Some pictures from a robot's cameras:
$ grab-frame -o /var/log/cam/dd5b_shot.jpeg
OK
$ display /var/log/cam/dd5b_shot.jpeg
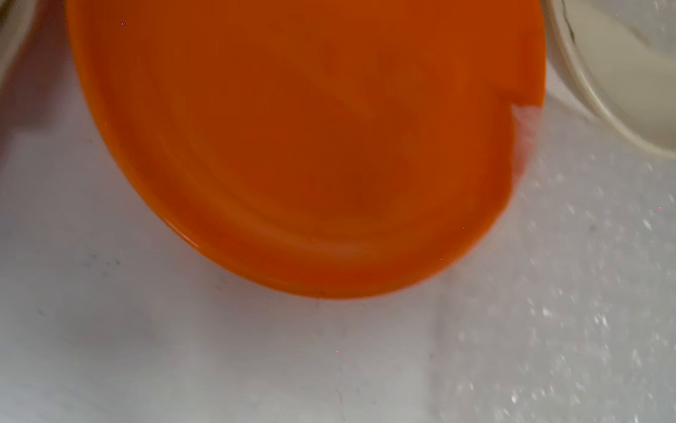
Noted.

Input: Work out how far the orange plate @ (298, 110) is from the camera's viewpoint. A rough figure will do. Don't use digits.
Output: One hundred forty-one millimetres.
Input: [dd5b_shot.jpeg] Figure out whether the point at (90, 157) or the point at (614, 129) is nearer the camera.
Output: The point at (90, 157).
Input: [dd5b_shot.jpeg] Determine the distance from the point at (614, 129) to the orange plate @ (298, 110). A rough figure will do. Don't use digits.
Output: One hundred thirty-one millimetres.
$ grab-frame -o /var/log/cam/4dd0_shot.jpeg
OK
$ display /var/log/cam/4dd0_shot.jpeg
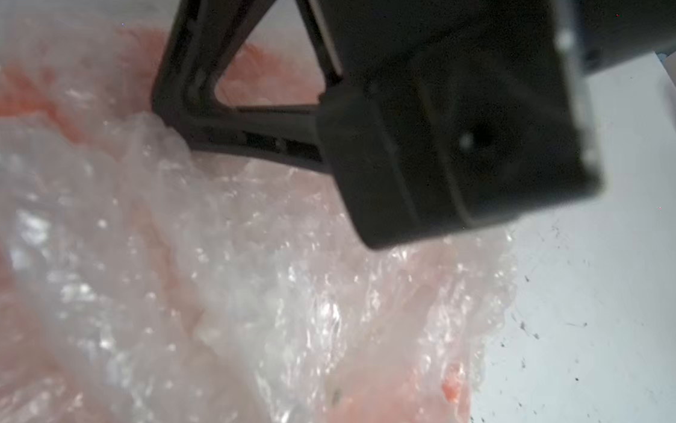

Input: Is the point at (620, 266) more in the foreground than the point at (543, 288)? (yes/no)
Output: No.
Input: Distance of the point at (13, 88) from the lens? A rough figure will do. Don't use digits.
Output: One hundred nine millimetres.
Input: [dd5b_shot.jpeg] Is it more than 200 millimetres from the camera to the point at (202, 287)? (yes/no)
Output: No.
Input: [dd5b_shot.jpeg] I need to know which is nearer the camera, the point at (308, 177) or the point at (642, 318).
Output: The point at (308, 177).
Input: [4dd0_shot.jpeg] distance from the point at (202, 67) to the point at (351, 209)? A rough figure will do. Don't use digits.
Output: Sixty-one millimetres.
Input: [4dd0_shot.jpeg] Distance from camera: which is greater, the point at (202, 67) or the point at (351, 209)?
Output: The point at (202, 67).
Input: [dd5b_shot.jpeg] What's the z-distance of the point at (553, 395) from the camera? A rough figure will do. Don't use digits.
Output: One hundred sixty-eight millimetres.
